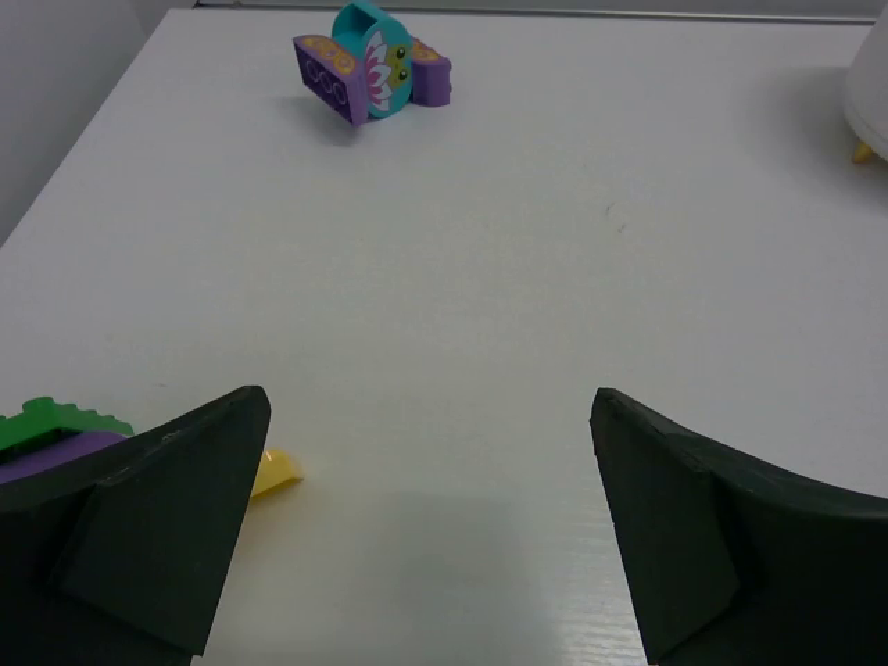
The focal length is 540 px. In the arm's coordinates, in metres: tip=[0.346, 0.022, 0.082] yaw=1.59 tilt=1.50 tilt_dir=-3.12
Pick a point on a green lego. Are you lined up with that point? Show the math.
Green lego: pixel (45, 422)
Spot straight below the gripper: (439, 507)
Gap right in the picture ≈ -0.132 m
Gap up in the picture ≈ 0.010 m
Picture right, in the arm's axes = (cos(yaw), sin(yaw)) = (cos(1.59), sin(1.59)) = (-0.019, 1.000)
Picture up, in the arm's axes = (-sin(yaw), cos(yaw)) = (-1.000, -0.019)
Move = gap right × picture right + gap up × picture up = -0.132 × (-0.019, 1.000) + 0.010 × (-1.000, -0.019) = (-0.007, -0.132) m
New position = tip + move = (0.346, 0.022) + (-0.007, -0.132) = (0.339, -0.110) m
Length of the move = √((-0.007)² + (-0.132)²) = 0.132 m
Lined up (within 0.02 m)? 0.132 ≥ 0.02, so no
